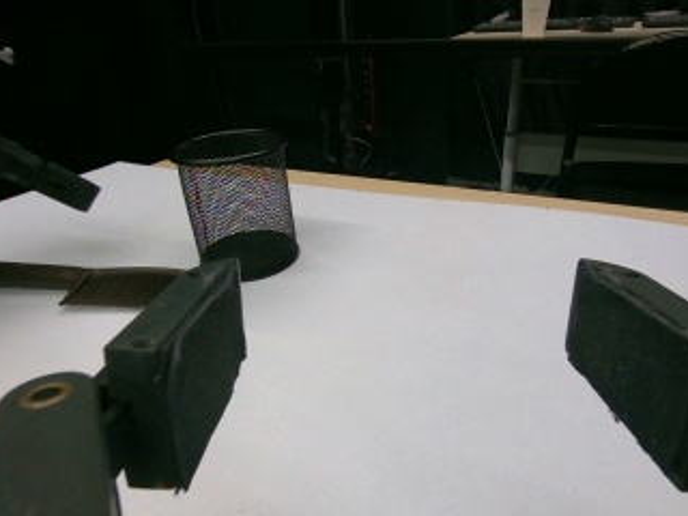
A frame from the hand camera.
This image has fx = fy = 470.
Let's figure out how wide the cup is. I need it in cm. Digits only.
7.4
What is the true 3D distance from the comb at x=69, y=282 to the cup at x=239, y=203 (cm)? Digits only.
15.4
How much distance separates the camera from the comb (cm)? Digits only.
36.1
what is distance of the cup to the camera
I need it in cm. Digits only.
33.4
